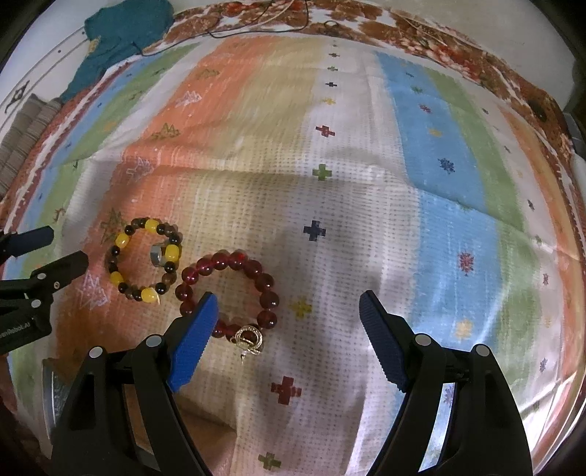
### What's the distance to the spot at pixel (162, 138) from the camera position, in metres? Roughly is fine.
0.21

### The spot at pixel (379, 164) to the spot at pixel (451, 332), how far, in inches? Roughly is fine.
6

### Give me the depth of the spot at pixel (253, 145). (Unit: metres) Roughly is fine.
0.20

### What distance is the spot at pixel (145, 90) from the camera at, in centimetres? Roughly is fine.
26

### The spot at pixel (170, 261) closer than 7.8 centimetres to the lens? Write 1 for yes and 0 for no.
0

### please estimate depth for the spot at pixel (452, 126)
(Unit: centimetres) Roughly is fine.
23

